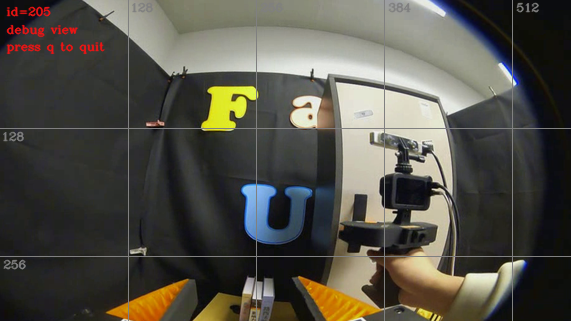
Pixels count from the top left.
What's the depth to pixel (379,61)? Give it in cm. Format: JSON {"answer_cm": 123.1}
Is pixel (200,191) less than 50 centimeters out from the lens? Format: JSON {"answer": false}
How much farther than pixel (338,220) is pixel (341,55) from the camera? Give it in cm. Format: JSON {"answer_cm": 77.9}
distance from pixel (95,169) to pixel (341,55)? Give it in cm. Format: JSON {"answer_cm": 157.0}
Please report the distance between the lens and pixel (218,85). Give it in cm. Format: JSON {"answer_cm": 98.8}
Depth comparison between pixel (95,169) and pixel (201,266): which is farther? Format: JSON {"answer": "pixel (201,266)"}
